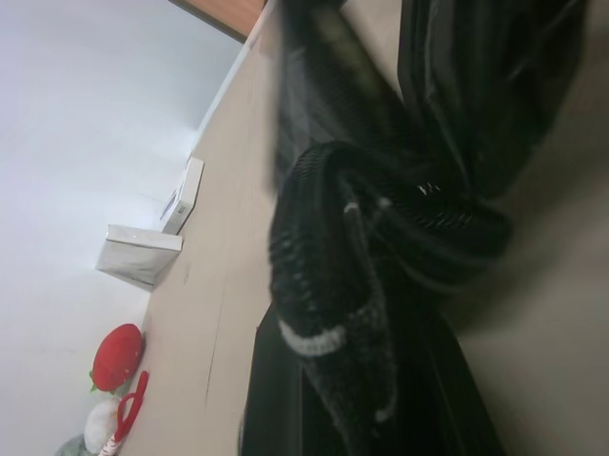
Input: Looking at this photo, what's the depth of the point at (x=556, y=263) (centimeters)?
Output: 8.0 cm
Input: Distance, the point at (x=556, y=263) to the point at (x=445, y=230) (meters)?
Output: 0.030 m
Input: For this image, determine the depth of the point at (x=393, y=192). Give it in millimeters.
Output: 65 mm
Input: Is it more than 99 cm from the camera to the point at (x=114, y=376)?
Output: No
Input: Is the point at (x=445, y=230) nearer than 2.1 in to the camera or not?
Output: No
